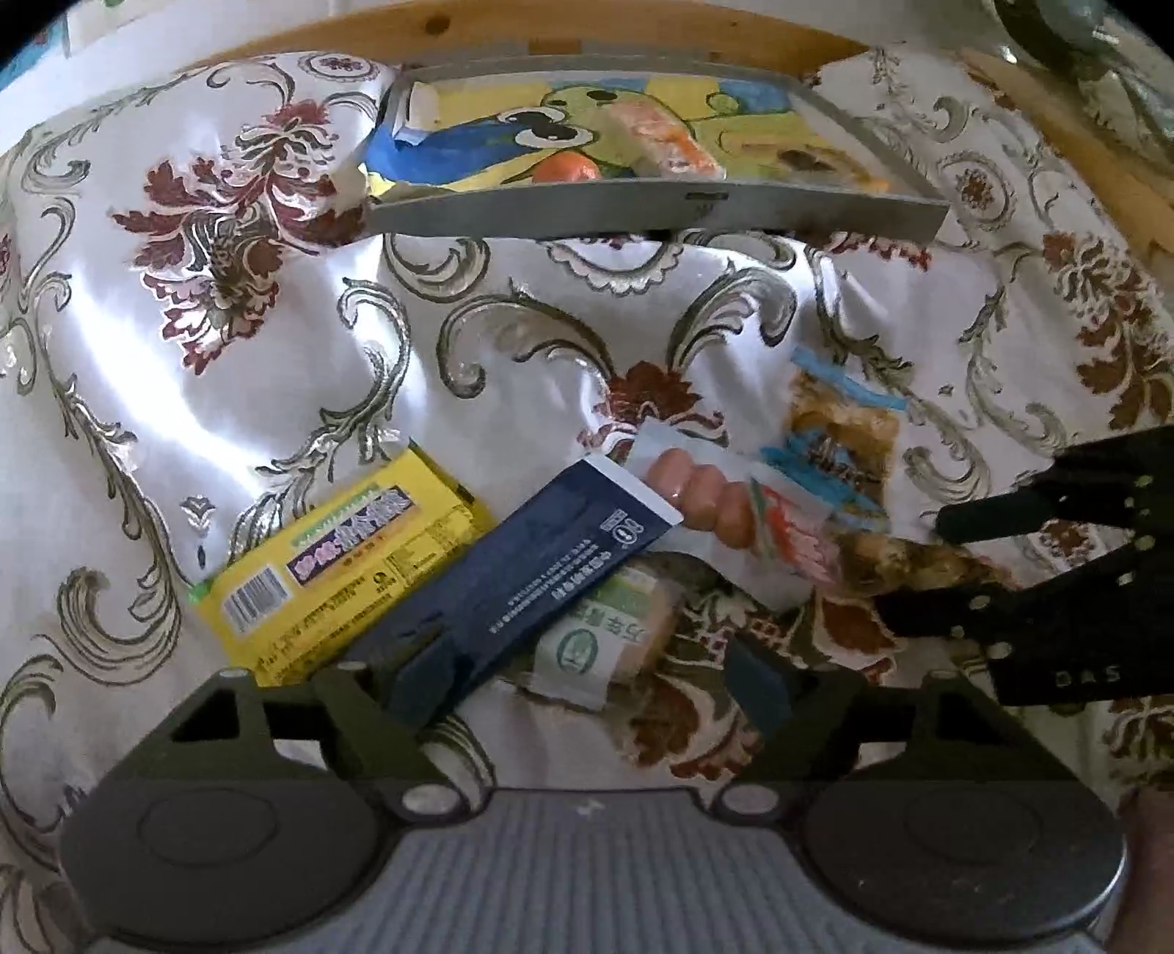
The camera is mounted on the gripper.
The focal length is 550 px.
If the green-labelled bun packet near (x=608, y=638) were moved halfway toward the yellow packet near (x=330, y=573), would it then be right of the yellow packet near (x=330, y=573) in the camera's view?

yes

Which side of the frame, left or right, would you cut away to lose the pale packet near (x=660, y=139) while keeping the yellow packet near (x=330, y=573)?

right

